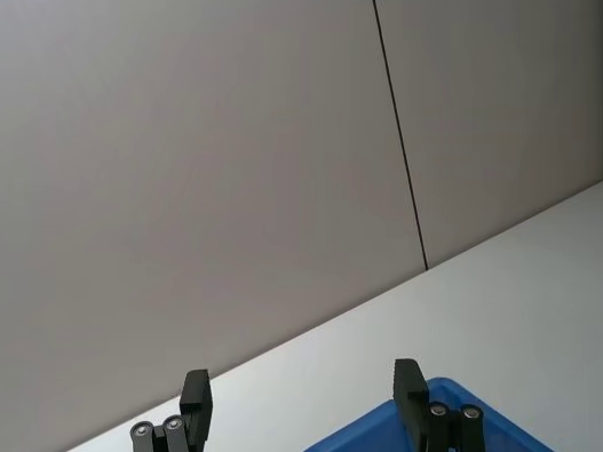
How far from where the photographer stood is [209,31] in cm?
49.6

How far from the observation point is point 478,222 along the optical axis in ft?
2.389

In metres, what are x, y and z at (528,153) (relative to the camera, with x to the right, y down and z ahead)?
(0.363, -0.116, 0.741)

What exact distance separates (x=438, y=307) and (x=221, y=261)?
288 mm

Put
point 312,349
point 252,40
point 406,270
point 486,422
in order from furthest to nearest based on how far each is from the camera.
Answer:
point 406,270, point 312,349, point 252,40, point 486,422

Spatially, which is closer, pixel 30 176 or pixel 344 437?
pixel 344 437

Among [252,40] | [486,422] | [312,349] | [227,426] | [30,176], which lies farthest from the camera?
[312,349]

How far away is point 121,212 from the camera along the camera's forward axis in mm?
492

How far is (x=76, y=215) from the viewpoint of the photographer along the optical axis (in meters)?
0.472

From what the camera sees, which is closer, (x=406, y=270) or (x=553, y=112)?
(x=406, y=270)

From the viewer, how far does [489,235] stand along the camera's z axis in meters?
0.743

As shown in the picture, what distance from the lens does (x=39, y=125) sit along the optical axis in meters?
0.441

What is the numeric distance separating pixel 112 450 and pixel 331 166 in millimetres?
425

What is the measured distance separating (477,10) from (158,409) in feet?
2.231

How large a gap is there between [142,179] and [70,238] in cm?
10.0

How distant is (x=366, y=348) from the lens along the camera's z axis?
0.553m

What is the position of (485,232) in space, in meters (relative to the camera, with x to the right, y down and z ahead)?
(0.295, 0.011, 0.739)

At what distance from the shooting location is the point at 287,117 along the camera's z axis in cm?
55.5

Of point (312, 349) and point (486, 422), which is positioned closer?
point (486, 422)

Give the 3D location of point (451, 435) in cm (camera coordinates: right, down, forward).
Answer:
(5.1, 7.1, 15.4)

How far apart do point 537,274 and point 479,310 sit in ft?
0.355

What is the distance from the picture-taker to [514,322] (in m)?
0.534

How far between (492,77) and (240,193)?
1.375 feet
